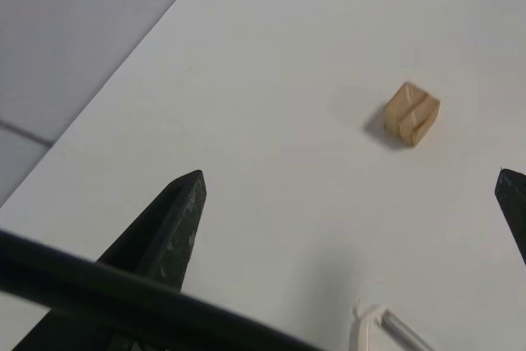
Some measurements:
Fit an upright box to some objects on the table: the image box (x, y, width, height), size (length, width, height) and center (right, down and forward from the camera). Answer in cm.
small wooden block: [384, 82, 56, 64], [2.8, 2.8, 2.9], [9.2, -3.5, 24.0] cm

